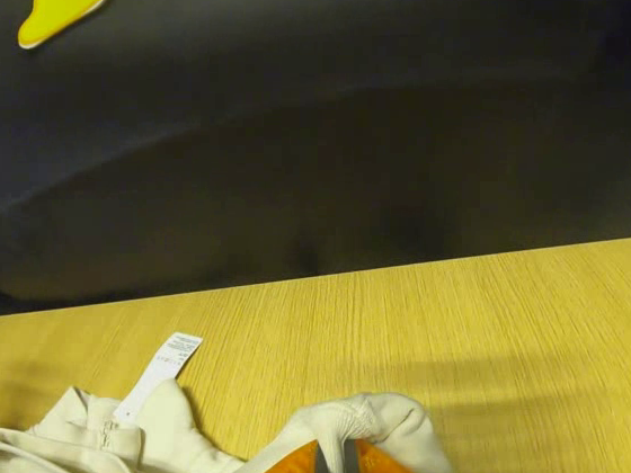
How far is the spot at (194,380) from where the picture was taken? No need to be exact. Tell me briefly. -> Close to 27 cm.
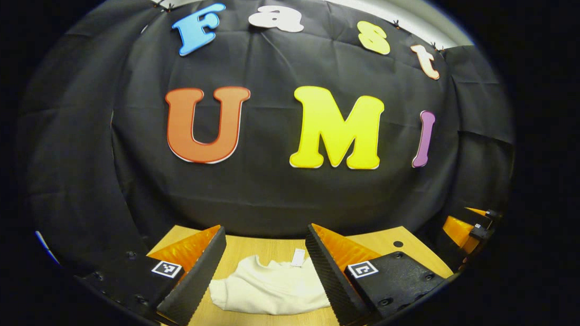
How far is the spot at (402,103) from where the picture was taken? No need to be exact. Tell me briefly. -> Close to 51 cm.
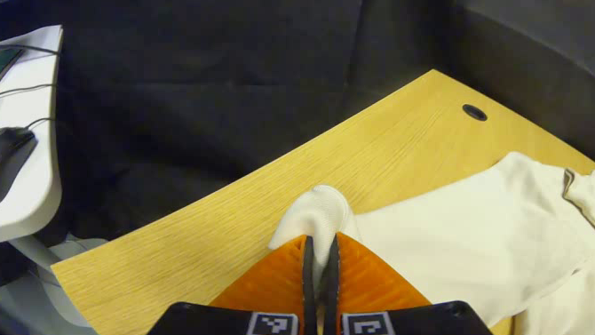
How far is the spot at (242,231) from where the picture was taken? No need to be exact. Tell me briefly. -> Close to 22 cm.
